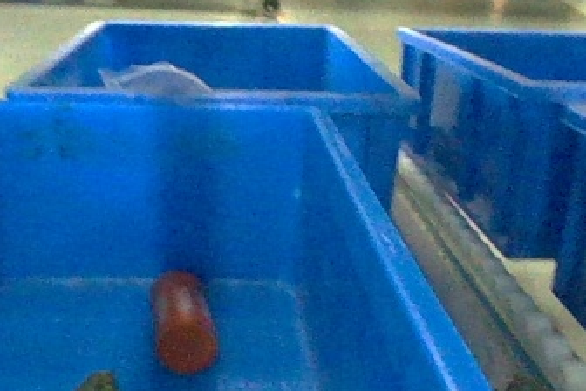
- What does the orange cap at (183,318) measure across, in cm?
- Roughly 4.0 centimetres
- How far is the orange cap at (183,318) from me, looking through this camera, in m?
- Roughly 0.488 metres
